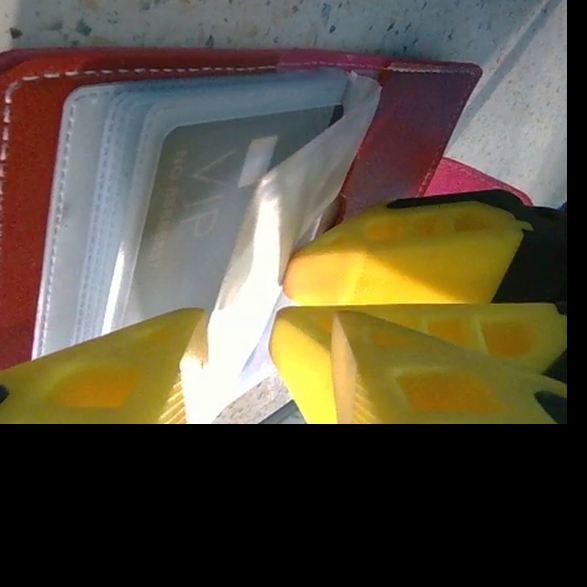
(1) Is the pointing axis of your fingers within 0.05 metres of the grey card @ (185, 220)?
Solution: Yes.
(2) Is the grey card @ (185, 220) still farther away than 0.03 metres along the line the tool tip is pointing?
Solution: No.
